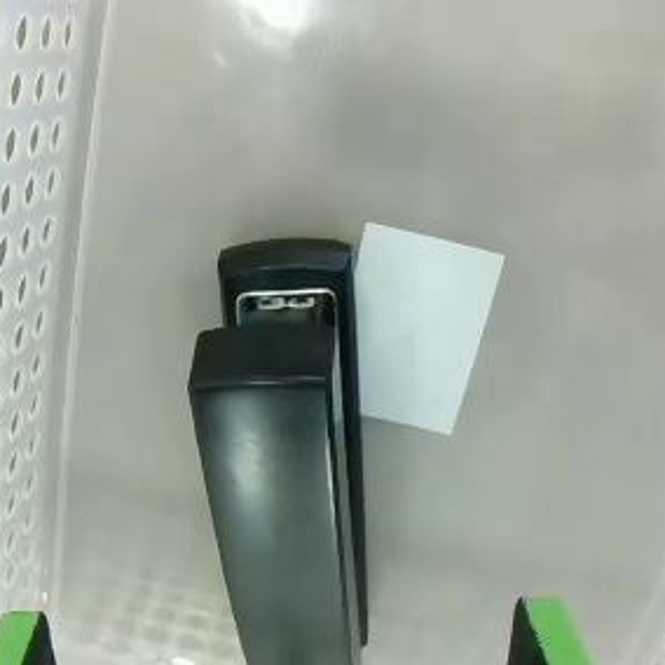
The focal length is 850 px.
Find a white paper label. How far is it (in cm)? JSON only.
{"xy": [422, 291], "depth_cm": 20.8}
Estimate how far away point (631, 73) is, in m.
0.181
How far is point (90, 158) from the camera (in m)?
0.206
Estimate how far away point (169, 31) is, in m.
0.192
